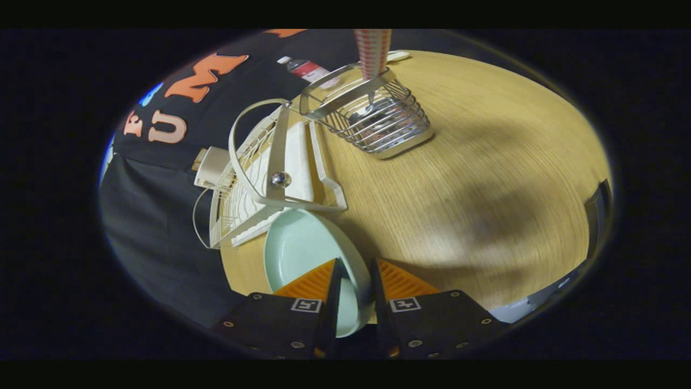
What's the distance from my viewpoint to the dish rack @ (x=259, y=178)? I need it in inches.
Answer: 14.3 inches
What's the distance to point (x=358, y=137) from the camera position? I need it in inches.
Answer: 6.3 inches
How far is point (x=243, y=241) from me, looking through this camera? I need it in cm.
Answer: 36.6 centimetres
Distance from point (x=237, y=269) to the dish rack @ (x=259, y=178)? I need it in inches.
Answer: 11.9 inches
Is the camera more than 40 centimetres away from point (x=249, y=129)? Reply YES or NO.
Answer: YES
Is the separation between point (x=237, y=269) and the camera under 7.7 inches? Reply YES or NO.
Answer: NO
